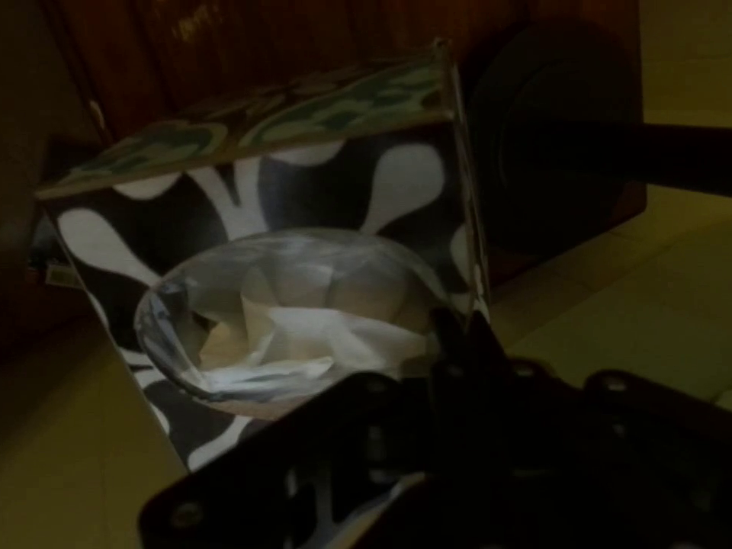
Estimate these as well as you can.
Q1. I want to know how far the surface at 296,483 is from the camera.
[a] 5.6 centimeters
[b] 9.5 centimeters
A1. [b]

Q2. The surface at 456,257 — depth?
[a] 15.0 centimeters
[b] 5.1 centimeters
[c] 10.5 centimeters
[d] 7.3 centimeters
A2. [a]

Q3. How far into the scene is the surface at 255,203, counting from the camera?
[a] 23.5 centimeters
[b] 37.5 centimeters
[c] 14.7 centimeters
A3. [c]

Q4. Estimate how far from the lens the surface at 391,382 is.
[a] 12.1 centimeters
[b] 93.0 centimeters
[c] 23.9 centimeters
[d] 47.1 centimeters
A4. [a]

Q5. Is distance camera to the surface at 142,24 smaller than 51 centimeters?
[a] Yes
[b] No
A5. [a]

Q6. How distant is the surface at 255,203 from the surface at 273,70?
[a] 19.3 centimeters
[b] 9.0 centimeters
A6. [a]

